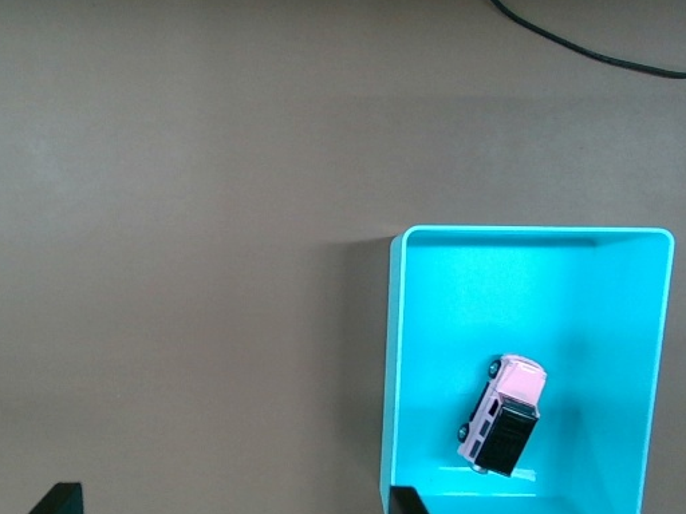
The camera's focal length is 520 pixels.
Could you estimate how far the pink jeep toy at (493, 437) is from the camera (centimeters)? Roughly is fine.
roughly 50 centimeters
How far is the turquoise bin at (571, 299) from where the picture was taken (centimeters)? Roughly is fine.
roughly 54 centimeters
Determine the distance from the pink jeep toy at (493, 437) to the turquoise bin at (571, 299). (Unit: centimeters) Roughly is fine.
roughly 17 centimeters
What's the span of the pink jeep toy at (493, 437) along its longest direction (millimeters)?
roughly 123 millimeters
